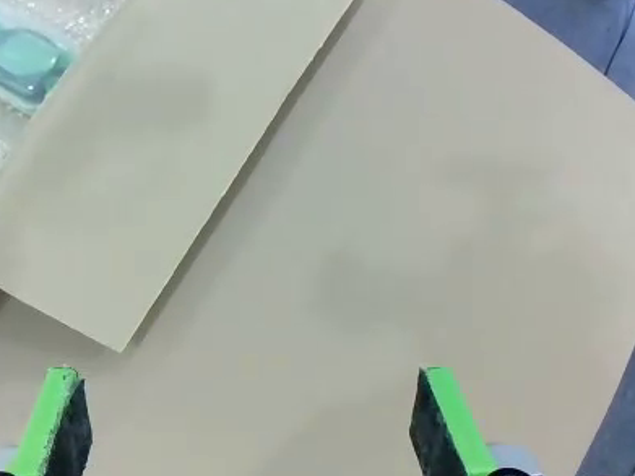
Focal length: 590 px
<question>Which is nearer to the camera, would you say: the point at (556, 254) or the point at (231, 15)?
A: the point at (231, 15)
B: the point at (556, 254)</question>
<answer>A</answer>
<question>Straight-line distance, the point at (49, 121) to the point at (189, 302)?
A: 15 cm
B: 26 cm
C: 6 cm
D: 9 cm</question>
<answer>A</answer>
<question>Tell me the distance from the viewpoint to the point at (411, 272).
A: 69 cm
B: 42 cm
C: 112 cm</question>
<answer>B</answer>
